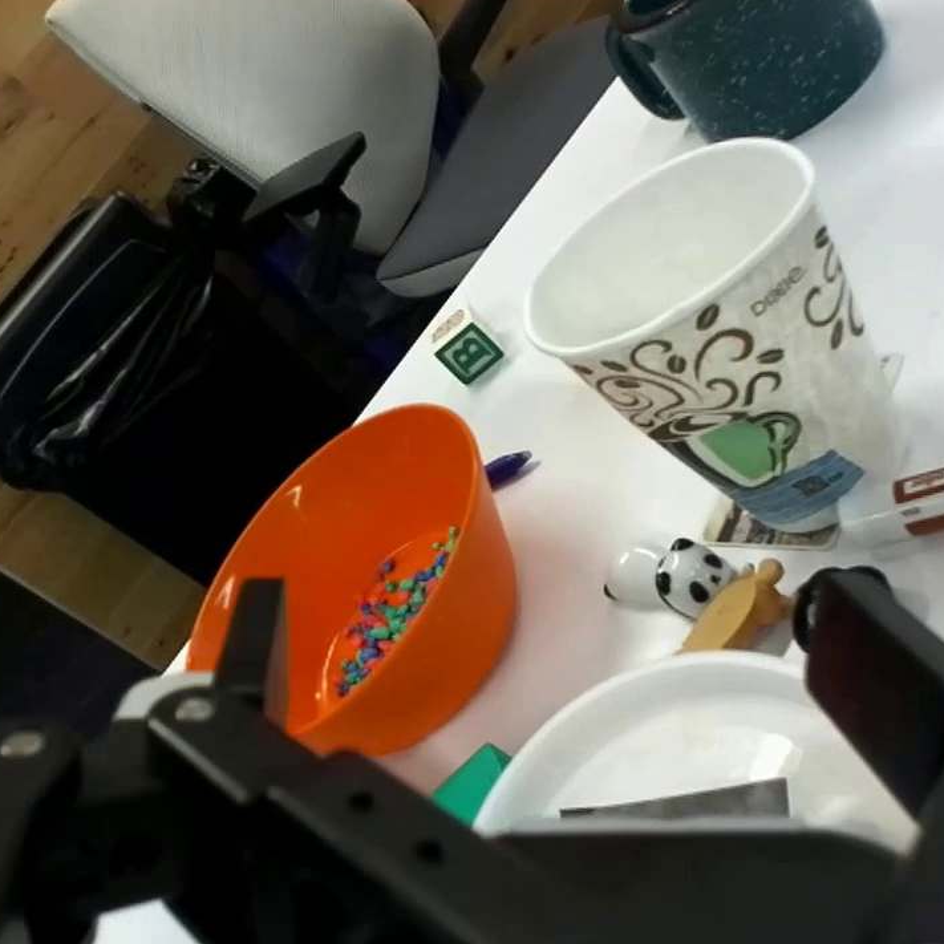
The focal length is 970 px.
Query: the paper cup how wide
(Unit: inches)
Result: 3.4 in
Query: How much is the distance from the paper cup at column 691, row 310 to the green block at column 461, row 787 (inches)?
Result: 6.9 in
Query: Of the two, the paper cup and the orange bowl, which is closest to the camera?
Result: The paper cup
Query: What is the real-world size of the paper cup at its longest (inches)?
Result: 4.7 in
